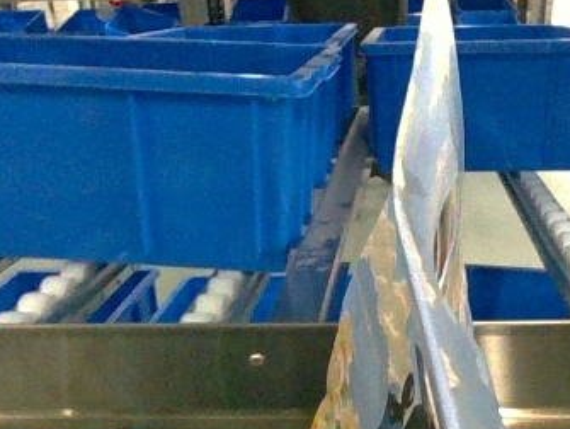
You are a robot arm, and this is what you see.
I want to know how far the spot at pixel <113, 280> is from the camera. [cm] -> About 67.9 centimeters.
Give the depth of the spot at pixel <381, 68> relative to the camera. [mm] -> Estimated at 856 millimeters.
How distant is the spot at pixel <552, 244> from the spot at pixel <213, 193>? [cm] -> 35.5 centimeters or so.
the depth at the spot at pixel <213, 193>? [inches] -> Looks like 23.8 inches.
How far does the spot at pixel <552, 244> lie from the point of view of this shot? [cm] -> Somewhere near 69.1 centimeters.
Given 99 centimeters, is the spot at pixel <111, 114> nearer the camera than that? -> yes
